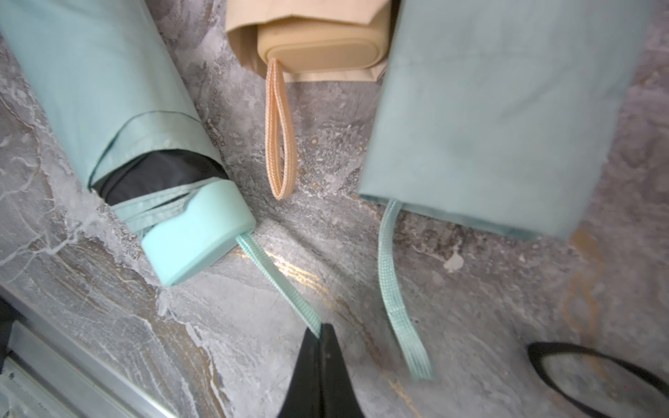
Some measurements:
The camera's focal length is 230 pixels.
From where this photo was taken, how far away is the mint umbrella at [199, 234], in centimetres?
9.4 cm
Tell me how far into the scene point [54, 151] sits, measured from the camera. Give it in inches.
6.2 in
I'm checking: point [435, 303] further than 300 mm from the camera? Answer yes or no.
no
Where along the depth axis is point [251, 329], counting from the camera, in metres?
0.126 m
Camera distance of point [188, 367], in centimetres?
13.7 cm
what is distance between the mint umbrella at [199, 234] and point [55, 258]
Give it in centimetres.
15.1 cm
